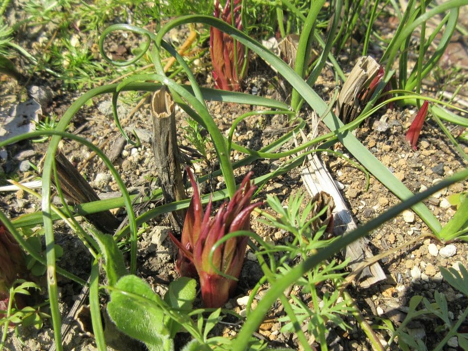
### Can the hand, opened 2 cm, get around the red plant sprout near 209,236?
No

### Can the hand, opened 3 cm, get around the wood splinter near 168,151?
Yes

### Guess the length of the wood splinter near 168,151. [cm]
7.3 cm end to end.

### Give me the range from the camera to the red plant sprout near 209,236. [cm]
Looks like 23.0 cm.

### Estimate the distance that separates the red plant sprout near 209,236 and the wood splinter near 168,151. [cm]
~5.2 cm

